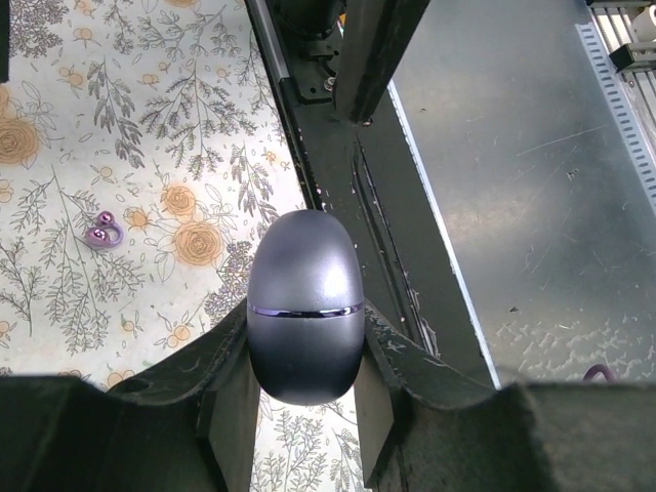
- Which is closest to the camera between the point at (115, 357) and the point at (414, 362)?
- the point at (414, 362)
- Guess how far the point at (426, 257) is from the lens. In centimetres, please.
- 45.6 centimetres
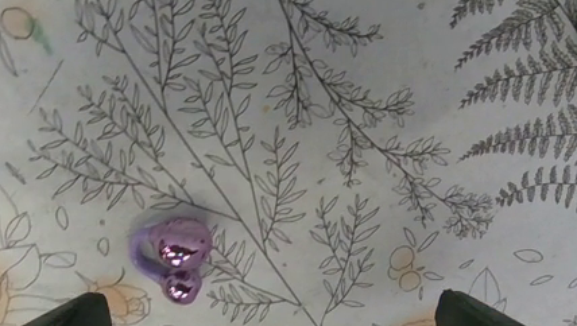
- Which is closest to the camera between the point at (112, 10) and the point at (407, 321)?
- the point at (112, 10)
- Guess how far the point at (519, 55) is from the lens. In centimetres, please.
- 18.8 centimetres
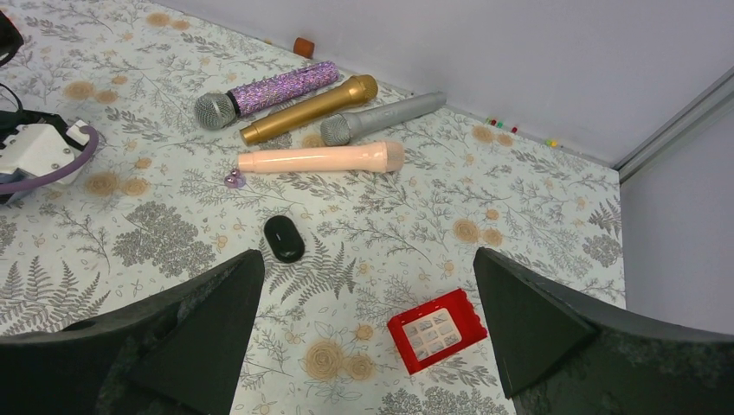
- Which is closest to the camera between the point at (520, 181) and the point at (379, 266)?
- the point at (379, 266)
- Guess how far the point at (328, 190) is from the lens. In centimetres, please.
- 53.8 centimetres
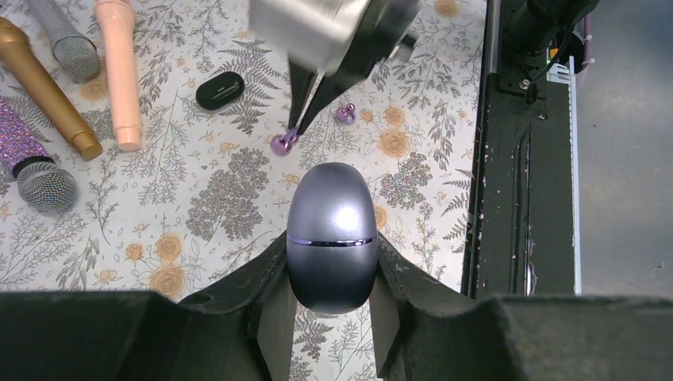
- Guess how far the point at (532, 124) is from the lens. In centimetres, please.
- 47.6 centimetres
